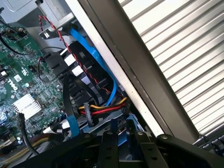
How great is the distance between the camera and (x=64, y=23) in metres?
0.149

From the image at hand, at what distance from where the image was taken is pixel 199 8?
1.000 ft

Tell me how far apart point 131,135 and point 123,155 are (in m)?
0.116

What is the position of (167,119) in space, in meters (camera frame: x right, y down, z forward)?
(0.065, 0.039, 0.160)

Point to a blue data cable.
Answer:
(95, 52)

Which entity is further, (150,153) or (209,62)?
(209,62)

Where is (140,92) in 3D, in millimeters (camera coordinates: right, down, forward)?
(32, 8, 156)

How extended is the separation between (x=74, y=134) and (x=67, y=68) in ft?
0.416

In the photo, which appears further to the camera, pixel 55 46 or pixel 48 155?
pixel 55 46

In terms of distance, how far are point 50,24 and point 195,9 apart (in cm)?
31.5

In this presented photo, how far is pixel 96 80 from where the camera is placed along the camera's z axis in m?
0.216

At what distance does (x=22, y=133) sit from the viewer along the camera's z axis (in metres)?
0.227

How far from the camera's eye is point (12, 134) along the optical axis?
0.307 m

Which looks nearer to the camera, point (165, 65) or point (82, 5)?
point (82, 5)

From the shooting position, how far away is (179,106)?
164 mm

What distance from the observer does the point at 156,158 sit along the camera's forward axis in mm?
75

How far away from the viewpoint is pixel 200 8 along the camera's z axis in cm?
30.5

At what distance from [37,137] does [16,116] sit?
4.26 inches
